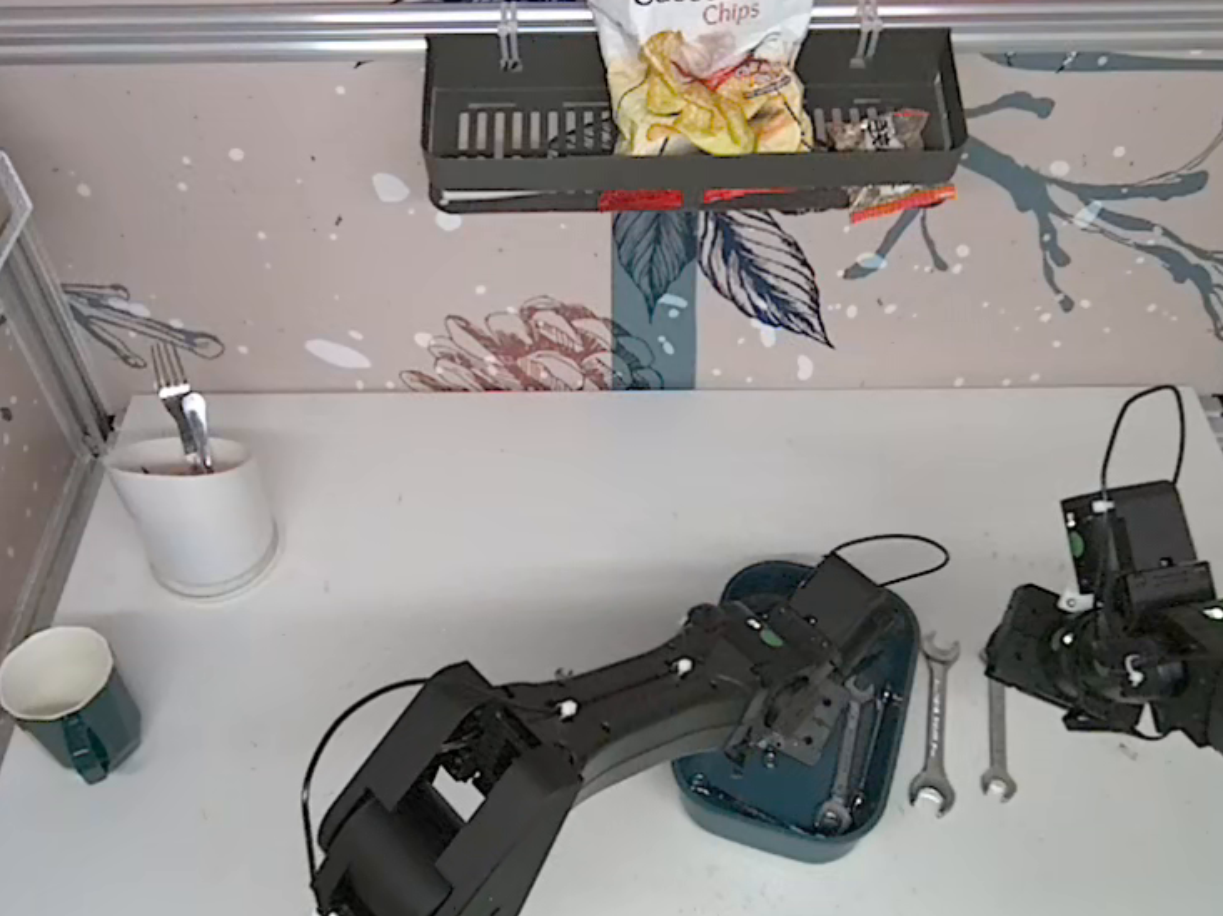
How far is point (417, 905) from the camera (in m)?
0.564
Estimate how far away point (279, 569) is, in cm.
110.9
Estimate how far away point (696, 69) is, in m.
0.875
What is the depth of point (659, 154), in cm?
88.1
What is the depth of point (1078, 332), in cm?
123.1
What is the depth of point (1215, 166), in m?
1.106
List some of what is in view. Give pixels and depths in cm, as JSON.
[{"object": "small silver wrench", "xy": [996, 776], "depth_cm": 97.2}, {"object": "green ceramic mug", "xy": [60, 683], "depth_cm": 96.3}, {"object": "metal fork", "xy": [186, 402], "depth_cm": 107.7}, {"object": "black wire basket", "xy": [513, 120], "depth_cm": 96.1}, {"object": "white utensil holder", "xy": [207, 534], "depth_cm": 102.9}]
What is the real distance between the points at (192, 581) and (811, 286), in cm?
65.1
